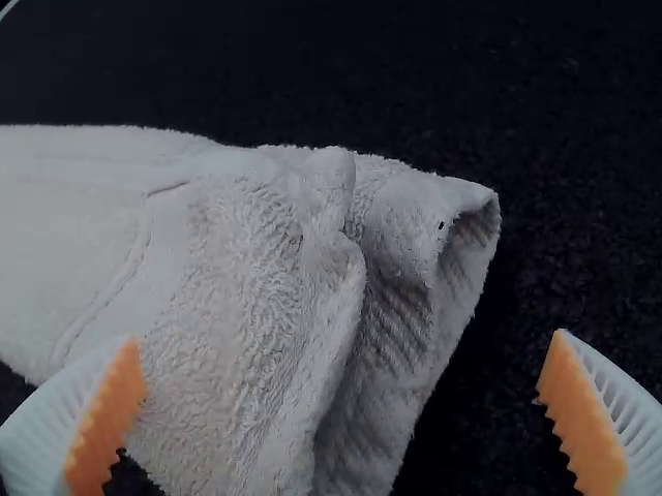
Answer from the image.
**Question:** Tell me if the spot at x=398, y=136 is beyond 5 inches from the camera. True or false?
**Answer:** true

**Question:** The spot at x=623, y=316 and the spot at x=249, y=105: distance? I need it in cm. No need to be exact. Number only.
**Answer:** 15

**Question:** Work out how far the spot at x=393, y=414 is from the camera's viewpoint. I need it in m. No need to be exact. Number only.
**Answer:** 0.11

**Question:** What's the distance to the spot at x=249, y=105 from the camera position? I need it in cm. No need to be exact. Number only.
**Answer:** 20

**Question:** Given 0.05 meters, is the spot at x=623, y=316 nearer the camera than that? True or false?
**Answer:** false

